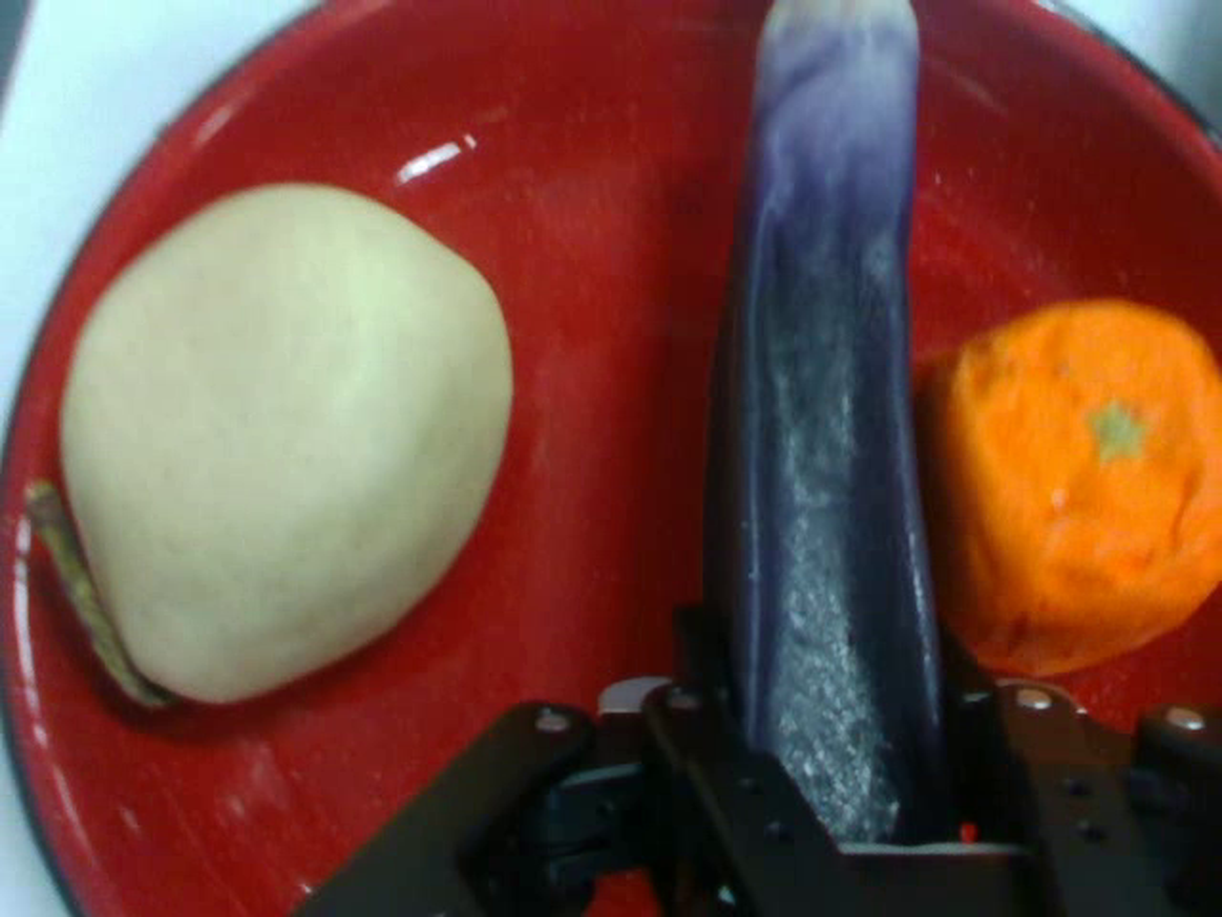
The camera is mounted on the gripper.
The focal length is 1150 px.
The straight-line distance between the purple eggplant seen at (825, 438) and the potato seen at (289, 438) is 85 millimetres.
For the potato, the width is 88 millimetres.
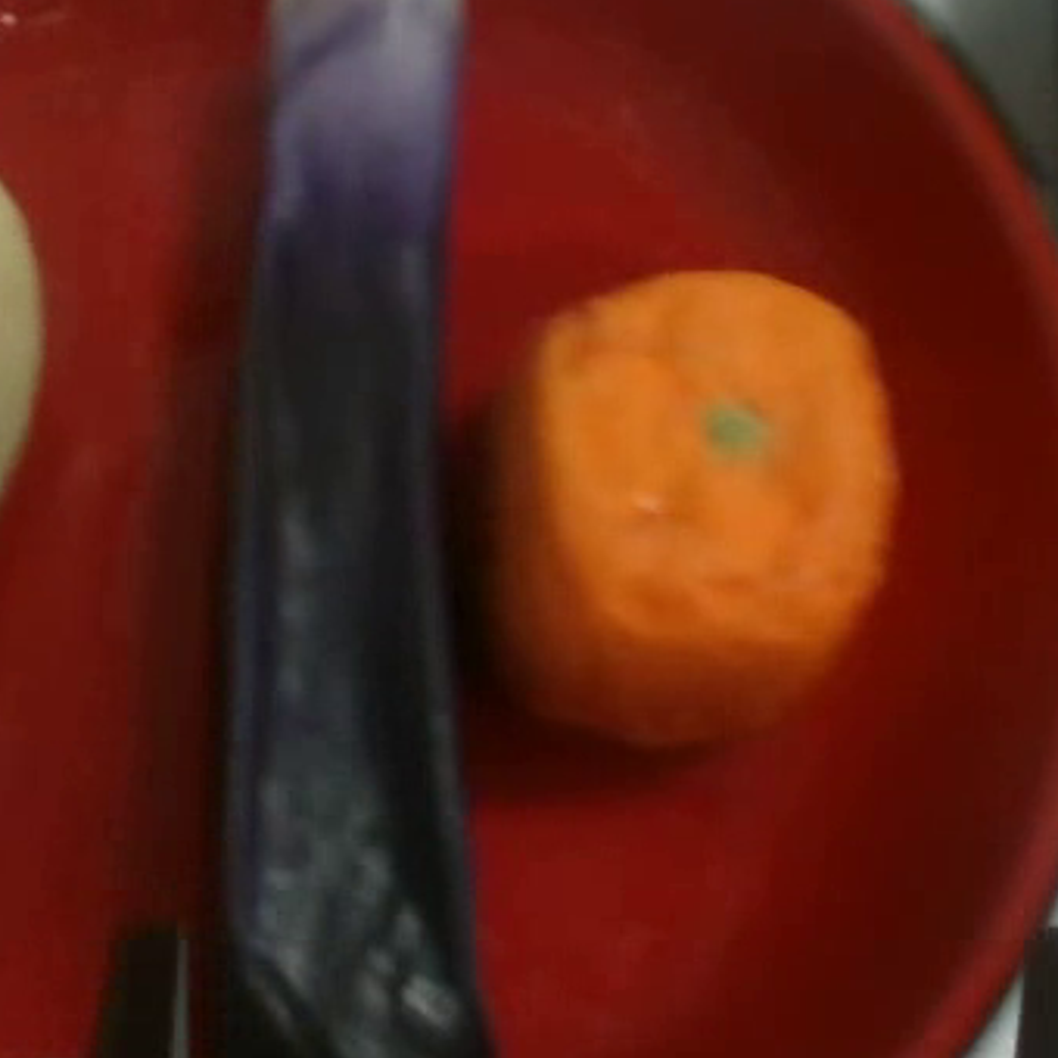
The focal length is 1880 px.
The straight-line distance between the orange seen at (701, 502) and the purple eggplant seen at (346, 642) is 49 millimetres.
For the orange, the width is 53 millimetres.
